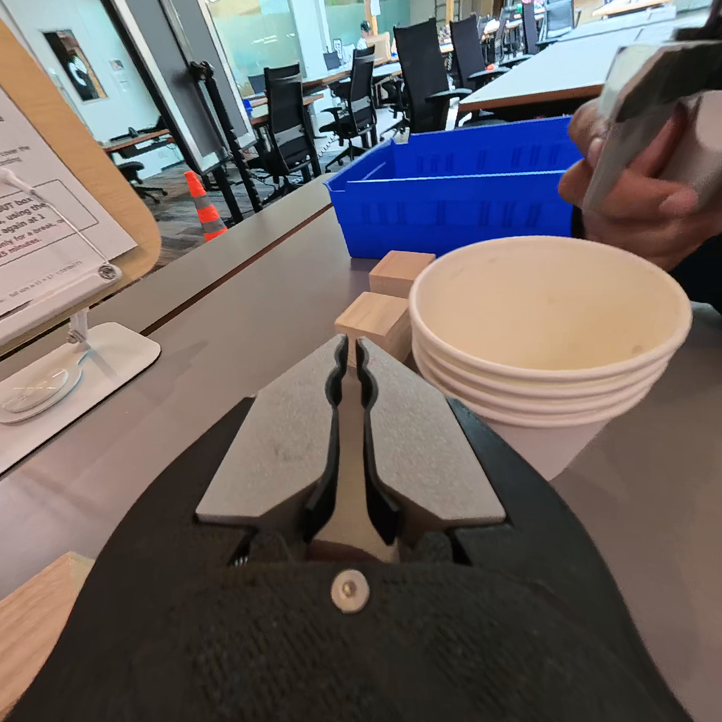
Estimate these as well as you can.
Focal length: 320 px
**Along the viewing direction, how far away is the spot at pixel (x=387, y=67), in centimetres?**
386.0 centimetres

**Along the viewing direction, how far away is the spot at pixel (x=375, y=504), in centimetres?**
7.6 centimetres

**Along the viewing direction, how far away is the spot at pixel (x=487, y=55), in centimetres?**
500.2 centimetres

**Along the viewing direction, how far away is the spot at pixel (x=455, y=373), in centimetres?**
12.3 centimetres

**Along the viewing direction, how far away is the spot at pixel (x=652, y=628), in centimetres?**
14.5 centimetres

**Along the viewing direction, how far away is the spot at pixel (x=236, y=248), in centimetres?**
57.0 centimetres

